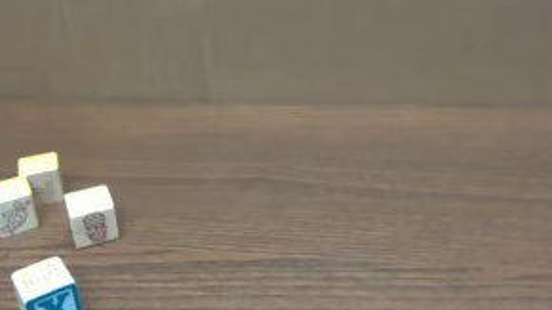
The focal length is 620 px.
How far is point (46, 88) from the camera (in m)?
0.695
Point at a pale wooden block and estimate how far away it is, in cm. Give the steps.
Location: (12, 204)
Endpoints: (5, 181), (19, 231)
Size in pixels = √((19 - 5)² + (231 - 181)²) = 52 px
Real size ≈ 3.8 cm
Distance = focal length · real size / size in pixels = 620 · 3.8 / 52 = 45.3 cm
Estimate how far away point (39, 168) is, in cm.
48.2
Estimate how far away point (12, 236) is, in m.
0.453
